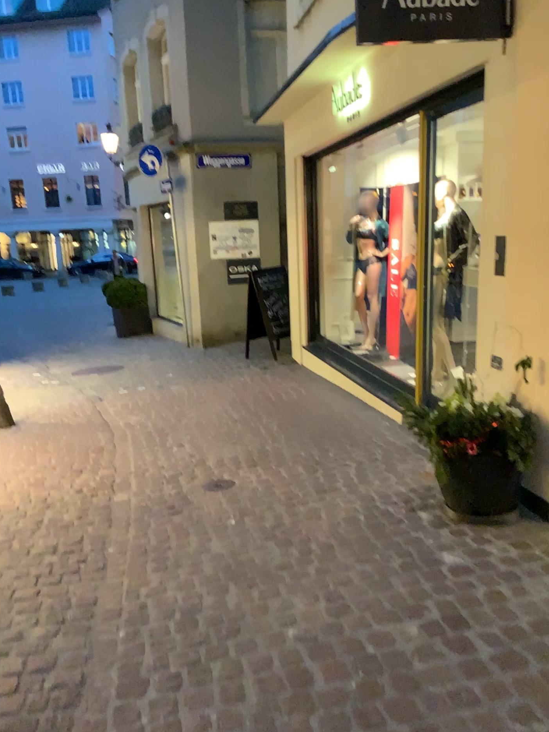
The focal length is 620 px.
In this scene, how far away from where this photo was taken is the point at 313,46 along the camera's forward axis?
480cm

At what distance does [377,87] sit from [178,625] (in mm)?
3834

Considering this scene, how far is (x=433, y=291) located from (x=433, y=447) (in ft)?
5.14

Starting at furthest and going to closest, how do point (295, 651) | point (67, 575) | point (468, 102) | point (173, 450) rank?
1. point (173, 450)
2. point (468, 102)
3. point (67, 575)
4. point (295, 651)

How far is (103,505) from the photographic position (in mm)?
3558

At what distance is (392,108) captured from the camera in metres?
4.45

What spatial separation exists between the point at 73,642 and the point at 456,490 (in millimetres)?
1857

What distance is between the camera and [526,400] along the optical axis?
3108 mm

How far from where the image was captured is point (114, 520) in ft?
11.0

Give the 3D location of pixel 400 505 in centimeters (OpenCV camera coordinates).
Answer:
(67, 74, 328)

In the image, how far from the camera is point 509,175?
2.99m

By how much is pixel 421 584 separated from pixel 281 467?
1.65 meters

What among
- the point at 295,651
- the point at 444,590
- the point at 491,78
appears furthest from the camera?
the point at 491,78

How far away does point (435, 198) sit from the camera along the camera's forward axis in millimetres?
4247

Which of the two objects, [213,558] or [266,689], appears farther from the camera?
[213,558]

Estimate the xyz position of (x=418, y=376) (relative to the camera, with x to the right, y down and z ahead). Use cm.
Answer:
(108, 8, 464)

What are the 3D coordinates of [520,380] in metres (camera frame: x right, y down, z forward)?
(1.25, 0.07, 3.14)

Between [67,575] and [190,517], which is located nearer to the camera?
[67,575]

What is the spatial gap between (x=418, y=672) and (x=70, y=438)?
3650 mm

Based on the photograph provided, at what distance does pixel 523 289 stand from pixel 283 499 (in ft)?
5.51

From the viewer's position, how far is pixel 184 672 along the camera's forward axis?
2052 mm

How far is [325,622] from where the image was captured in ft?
7.45

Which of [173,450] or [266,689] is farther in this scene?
[173,450]
